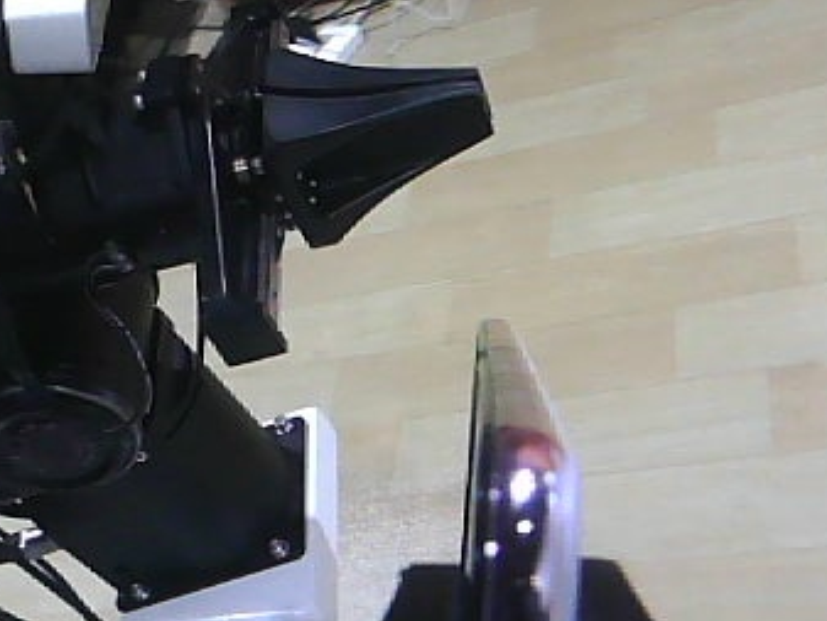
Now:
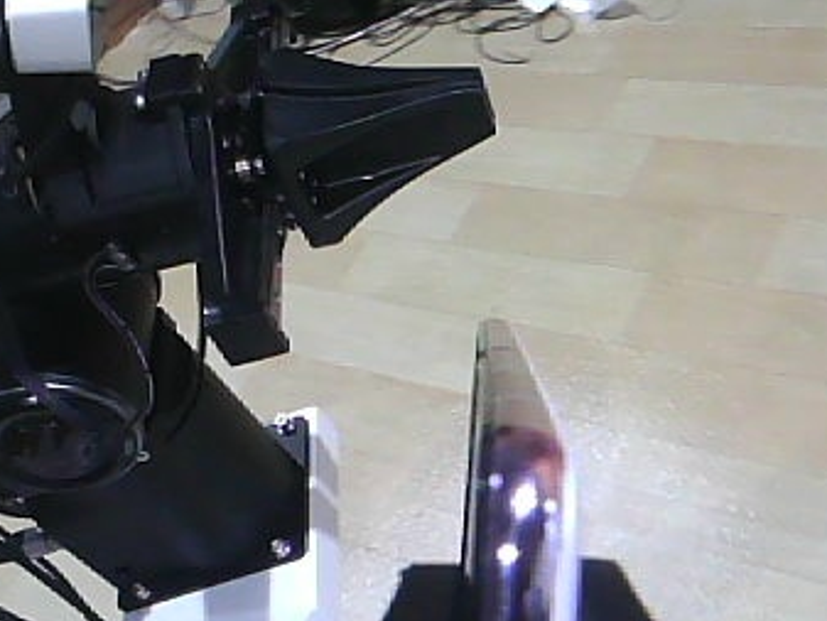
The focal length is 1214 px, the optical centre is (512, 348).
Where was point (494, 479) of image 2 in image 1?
moved
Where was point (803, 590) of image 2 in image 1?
[683, 474]
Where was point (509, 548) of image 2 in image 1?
moved
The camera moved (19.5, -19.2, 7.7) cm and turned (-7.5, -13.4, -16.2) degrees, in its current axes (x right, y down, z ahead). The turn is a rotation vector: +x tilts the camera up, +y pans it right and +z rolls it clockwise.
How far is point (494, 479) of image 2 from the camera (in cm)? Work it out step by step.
Same point in image 1: it moved, so can't triangulate
Estimated depth ≈ 10.7 cm
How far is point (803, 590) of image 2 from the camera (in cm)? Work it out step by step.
Same point in image 1: (683, 474)
Lens distortion: small
Corrected for the turn = (683, 474) rotated by (7.5, 13.4, 16.2) degrees = (959, 405)
Parallax in y = 405 - 590 = -185 px
Pixels from centre = 405 - 348 = 57 px
Depth = (focal length · move down - pixels from centre · move ahead) / parallax = (1214 · (-19.2) - 57 · 7.7) / (-185) = (-23308.8 - 438.9) / (-185) = -23747.7 / (-185) = 128.4 cm
